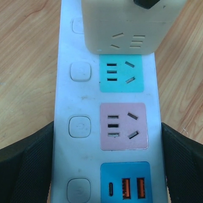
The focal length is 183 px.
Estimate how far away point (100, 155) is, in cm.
12.3
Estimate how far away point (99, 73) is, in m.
0.139
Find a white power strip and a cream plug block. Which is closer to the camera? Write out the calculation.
White power strip: pixel (68, 97), depth ≈ 13.3 cm
Cream plug block: pixel (128, 25), depth ≈ 11.0 cm
Compare the depths: 11.0 < 13.3
Closer to the camera: cream plug block
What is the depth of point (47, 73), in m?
0.168
